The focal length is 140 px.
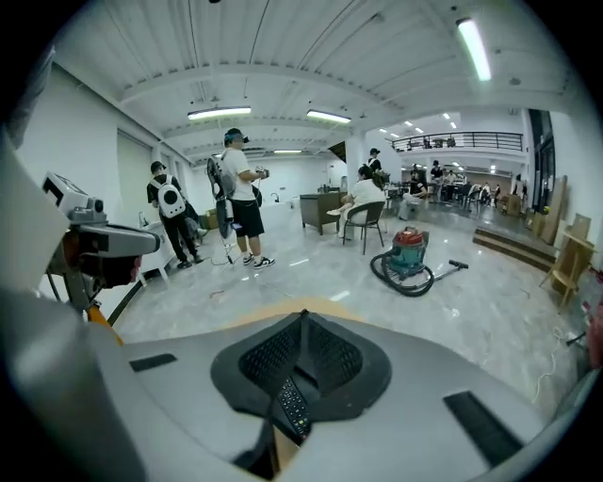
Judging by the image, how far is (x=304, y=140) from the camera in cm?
486.2

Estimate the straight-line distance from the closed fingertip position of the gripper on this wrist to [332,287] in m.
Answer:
1.254

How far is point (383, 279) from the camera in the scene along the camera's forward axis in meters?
1.253

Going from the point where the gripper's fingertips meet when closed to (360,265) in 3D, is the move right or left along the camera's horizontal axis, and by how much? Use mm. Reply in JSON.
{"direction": "right", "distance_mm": 658}

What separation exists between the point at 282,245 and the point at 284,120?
3378 mm

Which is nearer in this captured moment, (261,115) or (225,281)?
(225,281)

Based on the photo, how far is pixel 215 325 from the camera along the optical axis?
936 mm

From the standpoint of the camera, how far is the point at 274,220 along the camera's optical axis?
362.2 cm

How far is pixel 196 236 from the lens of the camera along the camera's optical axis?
291.9 centimetres

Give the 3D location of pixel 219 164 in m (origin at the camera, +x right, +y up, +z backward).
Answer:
(-0.868, 0.807, -1.227)

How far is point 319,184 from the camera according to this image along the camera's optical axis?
591.2cm

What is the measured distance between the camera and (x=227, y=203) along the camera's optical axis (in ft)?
4.462

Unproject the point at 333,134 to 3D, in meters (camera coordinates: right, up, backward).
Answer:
(1.069, 3.975, -4.411)

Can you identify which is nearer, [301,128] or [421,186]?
[421,186]

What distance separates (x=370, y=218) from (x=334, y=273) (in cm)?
85.5

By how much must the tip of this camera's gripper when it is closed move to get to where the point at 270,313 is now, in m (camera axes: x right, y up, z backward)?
(-0.112, -0.206, -0.373)

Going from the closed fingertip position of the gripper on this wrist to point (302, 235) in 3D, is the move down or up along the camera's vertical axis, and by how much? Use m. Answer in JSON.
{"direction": "up", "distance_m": 0.187}

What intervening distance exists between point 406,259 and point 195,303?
83.47 inches

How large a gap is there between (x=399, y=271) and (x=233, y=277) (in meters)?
1.825

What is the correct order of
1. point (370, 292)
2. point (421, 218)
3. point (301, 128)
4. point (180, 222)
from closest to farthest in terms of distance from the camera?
point (370, 292) → point (180, 222) → point (421, 218) → point (301, 128)

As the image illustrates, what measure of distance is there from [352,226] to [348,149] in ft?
13.199

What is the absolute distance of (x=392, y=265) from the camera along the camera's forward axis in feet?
4.376

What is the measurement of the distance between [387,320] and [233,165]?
191.6 cm

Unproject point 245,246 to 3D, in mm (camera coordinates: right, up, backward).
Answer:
(-772, -45, -1808)

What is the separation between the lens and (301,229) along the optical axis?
3155mm

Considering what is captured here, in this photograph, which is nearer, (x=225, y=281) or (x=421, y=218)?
(x=225, y=281)

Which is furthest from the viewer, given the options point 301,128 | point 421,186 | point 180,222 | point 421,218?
point 301,128
